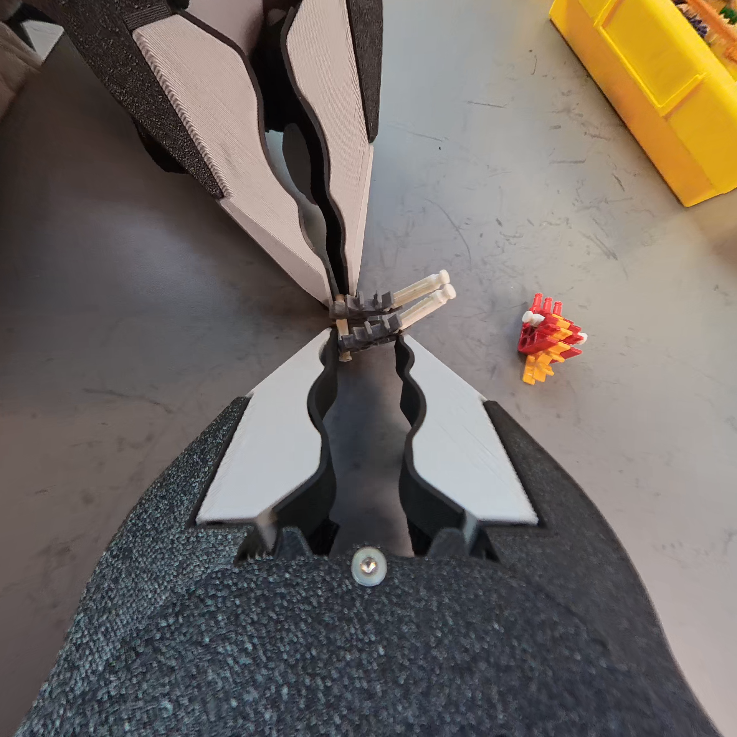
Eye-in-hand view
**Question:** How far away does the spot at pixel (379, 271) sit from the point where this was shot? Report lengths in cm.
**Answer:** 16.7

**Question:** The spot at pixel (495, 109) is less than 30 cm from camera, true?
**Answer:** Yes.

**Question:** How far off is the spot at pixel (533, 118) from whoever took this picture? Report lengths in cm.
**Answer:** 21.4

**Question:** Depth to the spot at pixel (578, 146), please. Report lengths in cm.
**Answer:** 21.5

**Question:** How far into the scene is the spot at pixel (477, 341), counting from the camera? Report lengths in cm.
**Answer:** 16.7

**Question:** At what distance from the camera does the spot at pixel (605, 185) appear? Report lengths in cm.
**Answer:** 21.0

**Question:** How much distance separates the camera from the spot at pixel (106, 338)? Report lengths in cm.
**Answer:** 13.7

**Question:** need distance the spot at pixel (495, 109) to the spot at pixel (578, 146)
Report lengths in cm.
**Answer:** 6.4

